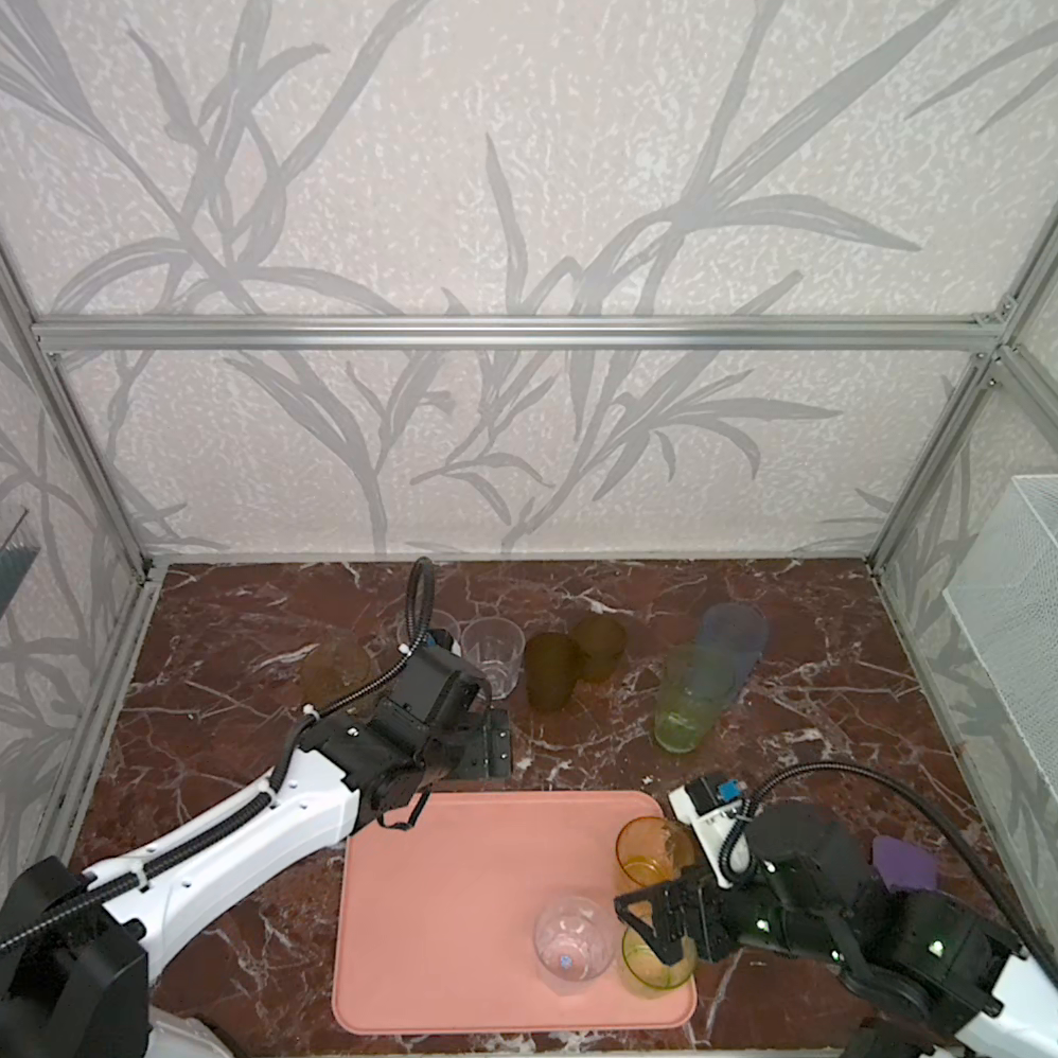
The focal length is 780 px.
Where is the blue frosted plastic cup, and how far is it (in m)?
(732, 639), 1.007 m
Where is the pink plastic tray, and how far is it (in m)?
(434, 933), 0.856 m
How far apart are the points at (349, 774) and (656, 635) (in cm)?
69.2
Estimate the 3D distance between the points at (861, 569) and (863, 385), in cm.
31.4
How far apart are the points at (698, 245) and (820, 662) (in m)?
0.588
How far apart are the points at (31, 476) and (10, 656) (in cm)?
23.5
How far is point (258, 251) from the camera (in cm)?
91.0
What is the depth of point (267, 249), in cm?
91.2
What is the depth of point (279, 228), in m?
0.896
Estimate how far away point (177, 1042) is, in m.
0.554
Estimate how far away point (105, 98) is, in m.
0.789
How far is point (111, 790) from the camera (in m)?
0.988
